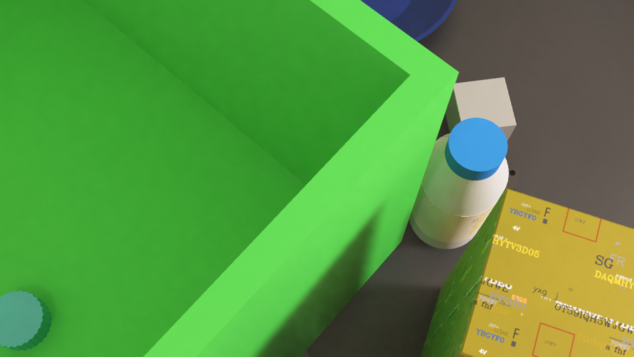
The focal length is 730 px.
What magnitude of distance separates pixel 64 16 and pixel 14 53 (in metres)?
0.044

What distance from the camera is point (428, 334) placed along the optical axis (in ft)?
1.448

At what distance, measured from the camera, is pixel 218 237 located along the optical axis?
0.473 metres

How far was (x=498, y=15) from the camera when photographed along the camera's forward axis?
535 millimetres

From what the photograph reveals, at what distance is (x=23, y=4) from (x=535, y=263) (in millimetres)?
425

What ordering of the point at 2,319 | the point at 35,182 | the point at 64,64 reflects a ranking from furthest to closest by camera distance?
the point at 64,64
the point at 35,182
the point at 2,319

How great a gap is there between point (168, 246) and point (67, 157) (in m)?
0.096

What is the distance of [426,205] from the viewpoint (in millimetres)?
423

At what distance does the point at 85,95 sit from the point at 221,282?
31.4cm

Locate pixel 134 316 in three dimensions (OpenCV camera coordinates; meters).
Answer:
(-0.114, 0.085, 0.456)

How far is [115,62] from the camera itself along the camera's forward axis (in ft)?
1.709

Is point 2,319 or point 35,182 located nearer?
point 2,319

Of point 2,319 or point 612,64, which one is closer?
point 2,319

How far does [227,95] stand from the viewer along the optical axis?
1.504ft

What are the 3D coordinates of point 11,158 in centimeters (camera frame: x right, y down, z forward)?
(-20.6, -1.4, 49.5)

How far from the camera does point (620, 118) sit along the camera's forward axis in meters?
0.504

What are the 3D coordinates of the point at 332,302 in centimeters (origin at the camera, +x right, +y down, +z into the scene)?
(0.9, 6.8, 40.4)

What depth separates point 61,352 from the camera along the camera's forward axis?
17.64 inches

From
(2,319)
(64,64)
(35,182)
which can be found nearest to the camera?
(2,319)

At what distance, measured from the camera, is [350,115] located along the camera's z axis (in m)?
0.339

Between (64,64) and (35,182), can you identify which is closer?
(35,182)

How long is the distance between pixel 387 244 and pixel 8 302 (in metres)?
0.231

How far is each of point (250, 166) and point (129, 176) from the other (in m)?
0.080
